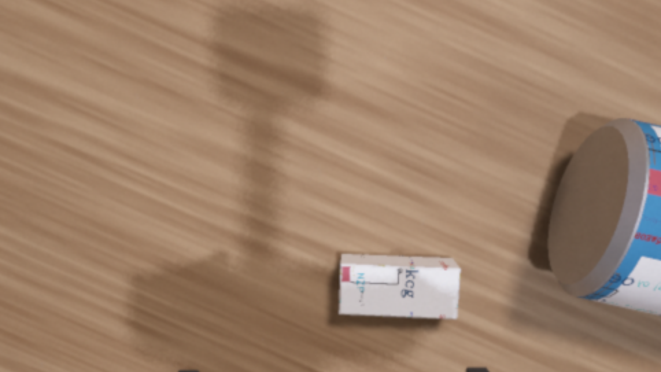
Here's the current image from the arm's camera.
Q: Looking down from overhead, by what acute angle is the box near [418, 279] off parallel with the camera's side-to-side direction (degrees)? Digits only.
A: 2
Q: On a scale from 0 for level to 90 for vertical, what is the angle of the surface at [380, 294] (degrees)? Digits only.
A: 0
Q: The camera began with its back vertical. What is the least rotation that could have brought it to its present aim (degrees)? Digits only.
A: 84
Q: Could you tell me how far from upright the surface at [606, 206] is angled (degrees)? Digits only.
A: 0
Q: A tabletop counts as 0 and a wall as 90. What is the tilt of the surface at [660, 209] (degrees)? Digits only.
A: 8
